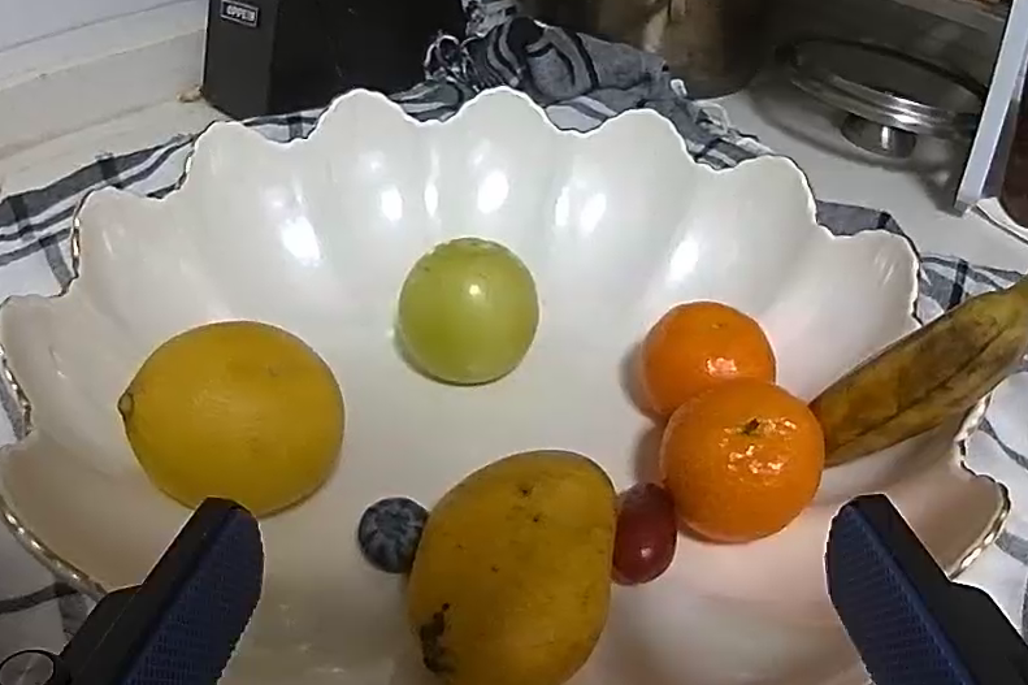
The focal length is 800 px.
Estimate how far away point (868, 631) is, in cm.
9.2
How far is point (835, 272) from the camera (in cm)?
27.7
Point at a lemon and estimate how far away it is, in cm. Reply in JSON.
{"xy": [231, 406], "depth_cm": 18.9}
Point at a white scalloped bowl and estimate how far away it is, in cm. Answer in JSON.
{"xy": [304, 235], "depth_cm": 30.2}
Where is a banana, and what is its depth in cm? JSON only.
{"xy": [946, 364], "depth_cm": 18.4}
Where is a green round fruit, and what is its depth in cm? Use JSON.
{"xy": [469, 299], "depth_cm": 25.8}
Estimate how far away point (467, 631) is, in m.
0.161
